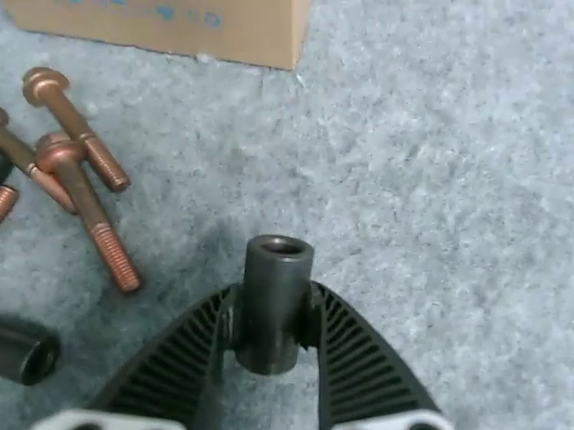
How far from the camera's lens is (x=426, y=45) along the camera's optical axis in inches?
8.52

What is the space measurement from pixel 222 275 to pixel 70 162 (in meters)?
0.080

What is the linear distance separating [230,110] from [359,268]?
9.8cm

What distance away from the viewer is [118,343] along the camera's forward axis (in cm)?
15.9

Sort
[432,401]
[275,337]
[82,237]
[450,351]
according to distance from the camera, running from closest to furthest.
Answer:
1. [432,401]
2. [275,337]
3. [450,351]
4. [82,237]

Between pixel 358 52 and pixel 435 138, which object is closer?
pixel 435 138

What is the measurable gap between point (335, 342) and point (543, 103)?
171mm

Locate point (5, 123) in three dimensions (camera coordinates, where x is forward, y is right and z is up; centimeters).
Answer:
(19.8, -13.1, 4.3)

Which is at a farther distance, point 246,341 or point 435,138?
point 435,138

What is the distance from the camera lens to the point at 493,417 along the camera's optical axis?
0.473 feet

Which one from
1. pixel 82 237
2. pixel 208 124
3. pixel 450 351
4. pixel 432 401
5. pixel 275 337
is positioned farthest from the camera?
pixel 208 124

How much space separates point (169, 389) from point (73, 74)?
18.9 cm

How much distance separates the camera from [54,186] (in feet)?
0.590

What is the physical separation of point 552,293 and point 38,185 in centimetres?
21.8

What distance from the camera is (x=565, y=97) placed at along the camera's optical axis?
201 millimetres

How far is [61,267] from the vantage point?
6.77 inches

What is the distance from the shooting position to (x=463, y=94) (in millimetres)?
202

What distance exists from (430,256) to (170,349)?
11.3 cm

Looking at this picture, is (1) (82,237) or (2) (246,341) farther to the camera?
(1) (82,237)

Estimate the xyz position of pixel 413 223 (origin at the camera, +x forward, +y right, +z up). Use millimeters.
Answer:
(175, 53, -4)

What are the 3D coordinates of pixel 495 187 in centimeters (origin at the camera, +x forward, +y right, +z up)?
(18.1, 9.0, 1.2)

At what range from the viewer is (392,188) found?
182 mm

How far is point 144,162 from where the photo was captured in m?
0.192
